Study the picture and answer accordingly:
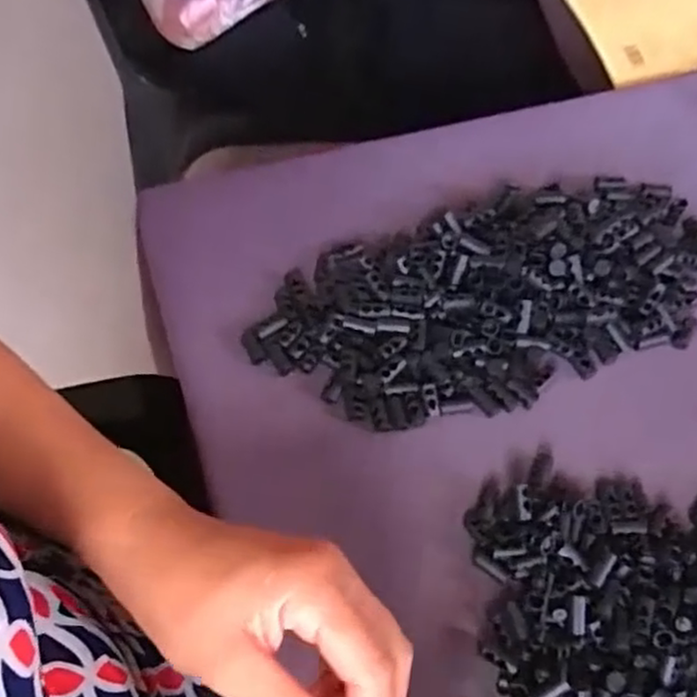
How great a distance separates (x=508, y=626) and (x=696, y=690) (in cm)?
8.7

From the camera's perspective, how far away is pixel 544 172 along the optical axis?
1.518ft

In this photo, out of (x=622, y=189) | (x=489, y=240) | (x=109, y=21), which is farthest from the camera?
(x=109, y=21)

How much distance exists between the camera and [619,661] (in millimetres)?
304

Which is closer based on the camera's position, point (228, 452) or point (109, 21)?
point (228, 452)

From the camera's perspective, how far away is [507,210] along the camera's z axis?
0.421m

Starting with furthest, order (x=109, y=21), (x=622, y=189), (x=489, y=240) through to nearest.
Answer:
(x=109, y=21)
(x=622, y=189)
(x=489, y=240)

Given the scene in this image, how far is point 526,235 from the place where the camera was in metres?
0.407

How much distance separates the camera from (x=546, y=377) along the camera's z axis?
0.384 metres

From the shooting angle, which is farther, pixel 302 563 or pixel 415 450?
pixel 415 450

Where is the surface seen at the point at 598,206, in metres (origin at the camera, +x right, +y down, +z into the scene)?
(0.149, -0.081, 0.433)

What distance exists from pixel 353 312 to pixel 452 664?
0.629ft

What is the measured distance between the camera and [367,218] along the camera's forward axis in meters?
0.446

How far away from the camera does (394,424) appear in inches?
14.58

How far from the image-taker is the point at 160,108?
0.833 m

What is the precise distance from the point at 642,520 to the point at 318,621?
0.190m

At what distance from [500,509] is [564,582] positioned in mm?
46

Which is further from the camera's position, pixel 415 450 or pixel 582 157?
pixel 582 157

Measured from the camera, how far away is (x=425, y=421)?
0.370 meters

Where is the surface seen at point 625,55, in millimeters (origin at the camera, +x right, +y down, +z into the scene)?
(201, -207, 547)

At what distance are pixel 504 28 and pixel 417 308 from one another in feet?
1.830

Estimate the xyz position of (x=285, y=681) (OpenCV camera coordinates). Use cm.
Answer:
(-2.4, 12.5, 24.5)

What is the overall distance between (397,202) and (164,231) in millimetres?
142
